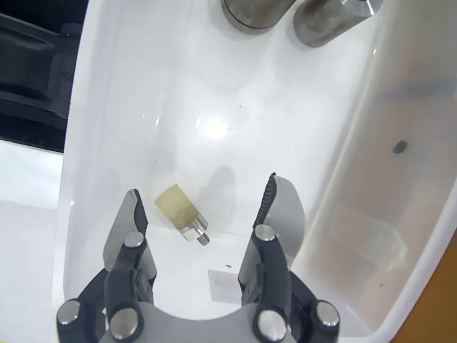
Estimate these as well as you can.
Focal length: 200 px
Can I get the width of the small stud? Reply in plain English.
Approximately 2.6 centimetres.

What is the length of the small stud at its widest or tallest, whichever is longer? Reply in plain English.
Somewhere around 6.8 centimetres.

